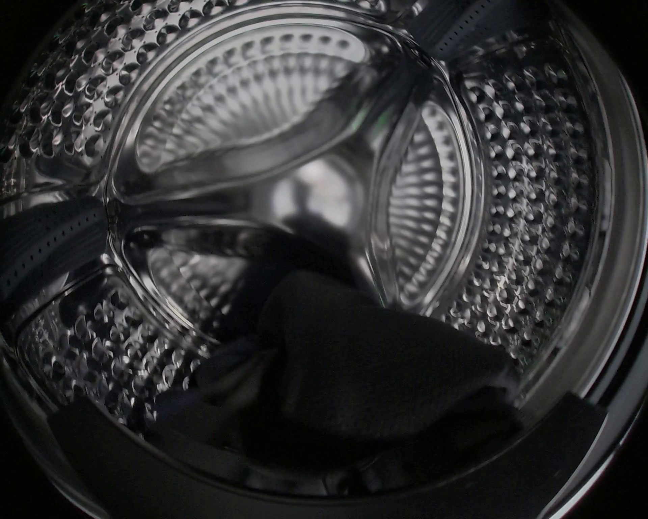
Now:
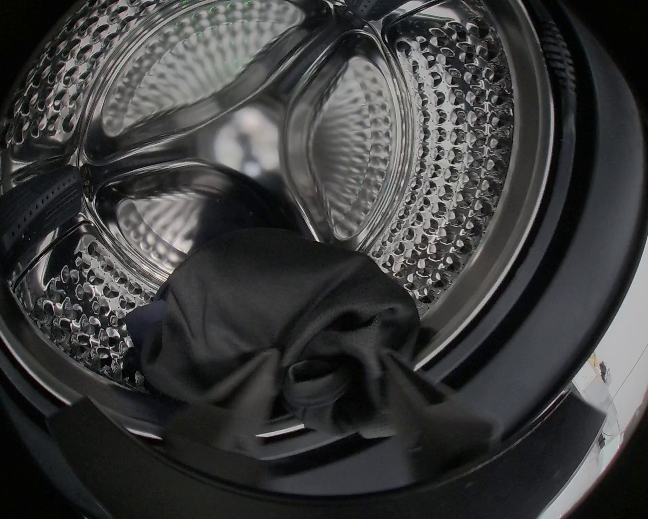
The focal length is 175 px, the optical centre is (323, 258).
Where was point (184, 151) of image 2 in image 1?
[236, 204]
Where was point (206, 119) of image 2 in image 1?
[264, 169]
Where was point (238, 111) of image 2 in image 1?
[305, 162]
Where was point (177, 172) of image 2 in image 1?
[224, 228]
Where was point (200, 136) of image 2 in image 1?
[256, 188]
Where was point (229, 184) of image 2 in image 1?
[285, 248]
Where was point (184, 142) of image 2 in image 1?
[235, 193]
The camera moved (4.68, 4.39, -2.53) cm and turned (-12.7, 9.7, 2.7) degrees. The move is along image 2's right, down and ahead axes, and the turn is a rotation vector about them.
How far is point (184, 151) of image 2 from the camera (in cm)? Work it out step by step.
In image 1: (236, 204)
Lens distortion: too large to triangulate
Depth ≈ 14.1 cm
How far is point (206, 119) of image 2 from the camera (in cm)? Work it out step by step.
In image 1: (264, 169)
Lens distortion: too large to triangulate
Depth ≈ 12.9 cm
